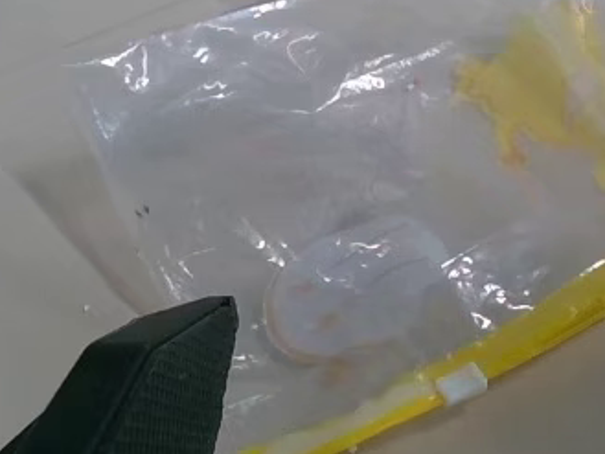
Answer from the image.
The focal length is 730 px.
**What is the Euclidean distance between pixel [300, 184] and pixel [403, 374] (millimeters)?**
71 millimeters

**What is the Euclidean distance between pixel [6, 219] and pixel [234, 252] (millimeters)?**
66 millimeters

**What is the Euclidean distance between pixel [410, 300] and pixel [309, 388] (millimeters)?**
36 millimeters

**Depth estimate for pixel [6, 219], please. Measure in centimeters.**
21.5 centimeters

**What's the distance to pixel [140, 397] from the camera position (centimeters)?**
7.2 centimeters

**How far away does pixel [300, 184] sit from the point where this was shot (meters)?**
0.215 meters

